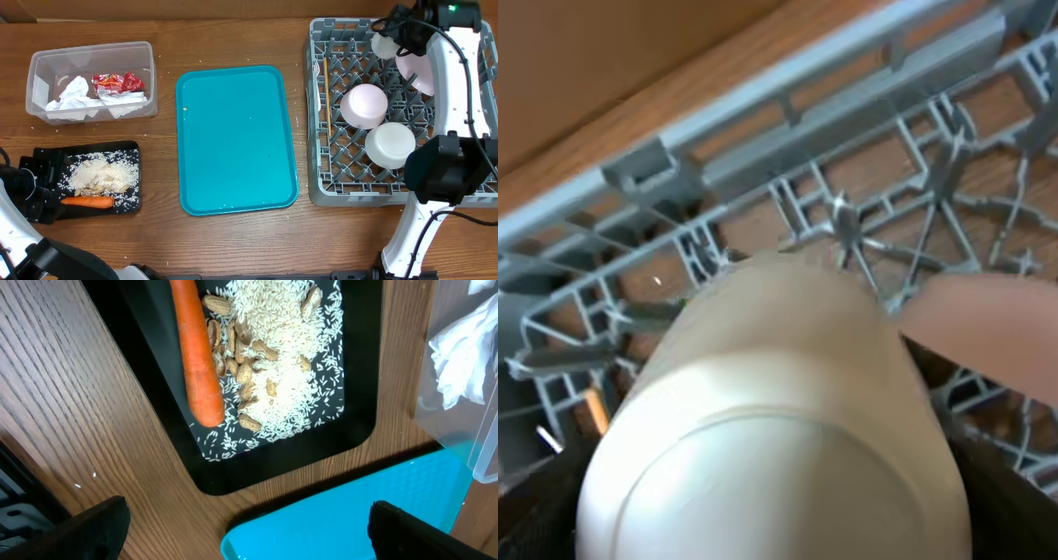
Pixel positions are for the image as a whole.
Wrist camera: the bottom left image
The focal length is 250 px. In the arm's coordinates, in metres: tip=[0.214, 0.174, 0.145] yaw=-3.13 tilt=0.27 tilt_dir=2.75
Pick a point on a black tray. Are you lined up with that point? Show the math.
Black tray: at (257, 471)
Going straight down, the gripper lands at: (209, 380)
Error right in the image: about 0.041 m
Error up in the image: about -0.106 m
Image right, in the arm's axes = (cos(yaw), sin(yaw)) = (cos(-3.13), sin(-3.13)) = (-1.000, -0.012)
Image up, in the arm's axes = (-sin(yaw), cos(yaw)) = (0.012, -1.000)
Move = error right * image right + error up * image up = 0.041 * (-1.000, -0.012) + (-0.106) * (0.012, -1.000) = (-0.042, 0.106) m
Goal = tip + move = (0.214, 0.174) + (-0.042, 0.106) = (0.172, 0.280) m
Distance to move = sqrt((-0.042)^2 + 0.106^2) = 0.114 m
Lined up (within 0.02 m)? 0.114 >= 0.02, so no
